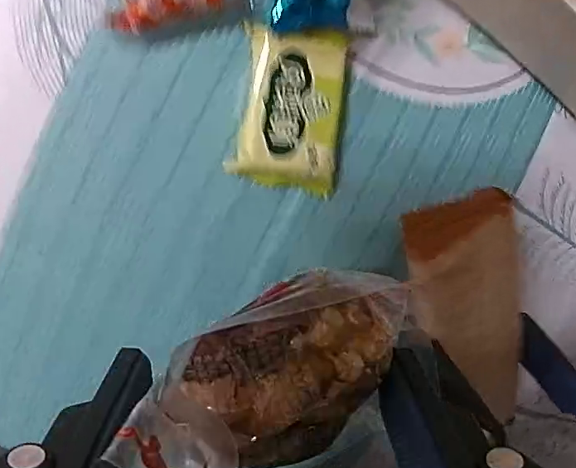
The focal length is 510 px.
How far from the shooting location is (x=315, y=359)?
9.5cm

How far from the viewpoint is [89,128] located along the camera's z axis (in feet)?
0.679

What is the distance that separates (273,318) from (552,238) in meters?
0.253

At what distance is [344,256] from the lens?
9.96 inches

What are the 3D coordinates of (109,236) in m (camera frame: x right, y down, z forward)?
(-0.080, 0.001, 0.221)

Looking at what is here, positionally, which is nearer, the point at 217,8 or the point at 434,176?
the point at 217,8

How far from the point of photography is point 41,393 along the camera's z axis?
230 millimetres

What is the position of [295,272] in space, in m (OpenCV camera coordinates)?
(0.004, 0.019, 0.248)

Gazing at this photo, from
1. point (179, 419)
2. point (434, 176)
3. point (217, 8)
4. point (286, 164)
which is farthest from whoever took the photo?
point (434, 176)

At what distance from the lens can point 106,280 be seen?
225 millimetres

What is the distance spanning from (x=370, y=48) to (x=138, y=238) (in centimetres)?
14.0

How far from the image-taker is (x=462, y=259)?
18.0cm

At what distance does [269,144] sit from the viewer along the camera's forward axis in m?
0.211

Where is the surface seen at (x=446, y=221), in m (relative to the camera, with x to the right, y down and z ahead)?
(0.058, -0.005, 0.182)

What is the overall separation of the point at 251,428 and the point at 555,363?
0.174 meters

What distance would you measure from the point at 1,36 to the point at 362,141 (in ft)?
0.572

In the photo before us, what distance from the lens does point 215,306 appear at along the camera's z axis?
0.242 meters

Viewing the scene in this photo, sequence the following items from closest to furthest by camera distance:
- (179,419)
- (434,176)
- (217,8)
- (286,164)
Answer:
(179,419) → (217,8) → (286,164) → (434,176)

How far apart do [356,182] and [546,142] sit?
0.125m

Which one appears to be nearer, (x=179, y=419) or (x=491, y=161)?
(x=179, y=419)

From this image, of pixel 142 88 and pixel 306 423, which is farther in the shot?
pixel 142 88

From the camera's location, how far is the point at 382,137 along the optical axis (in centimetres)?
24.3

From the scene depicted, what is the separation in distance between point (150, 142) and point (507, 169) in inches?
7.48
